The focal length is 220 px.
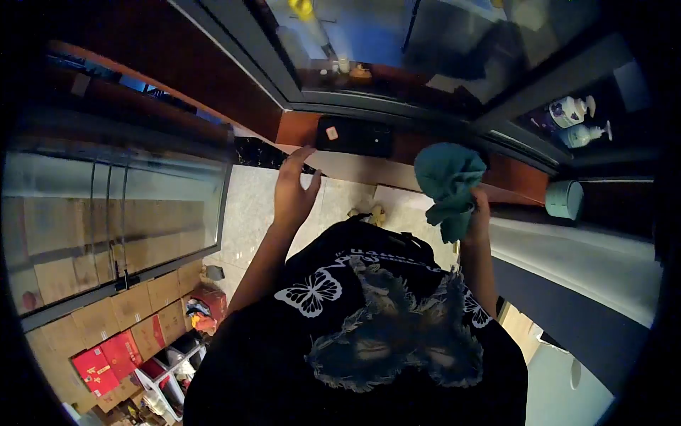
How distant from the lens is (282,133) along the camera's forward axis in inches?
18.31

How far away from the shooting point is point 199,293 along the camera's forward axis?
1406 millimetres

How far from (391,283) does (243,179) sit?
156.3 cm

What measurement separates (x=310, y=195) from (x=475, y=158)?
0.290 metres

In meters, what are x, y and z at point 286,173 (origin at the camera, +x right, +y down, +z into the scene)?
(-0.090, -0.067, 0.379)

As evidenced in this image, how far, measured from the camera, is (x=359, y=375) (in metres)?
0.139

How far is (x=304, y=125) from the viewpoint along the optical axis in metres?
0.456

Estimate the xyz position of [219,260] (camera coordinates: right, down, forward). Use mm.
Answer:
(-956, 397, 1557)

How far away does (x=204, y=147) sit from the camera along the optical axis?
1370mm

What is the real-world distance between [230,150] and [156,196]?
2.570ft

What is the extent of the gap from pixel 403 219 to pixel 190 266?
163.6cm

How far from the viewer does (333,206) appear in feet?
4.763

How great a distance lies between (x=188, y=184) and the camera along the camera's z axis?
1454mm

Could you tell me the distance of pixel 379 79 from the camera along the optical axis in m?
0.427

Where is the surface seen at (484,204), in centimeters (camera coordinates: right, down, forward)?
(23.7, -1.1, 29.2)

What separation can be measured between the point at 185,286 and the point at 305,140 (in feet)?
5.204

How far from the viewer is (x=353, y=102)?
0.394 m

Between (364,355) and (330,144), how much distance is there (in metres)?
0.402
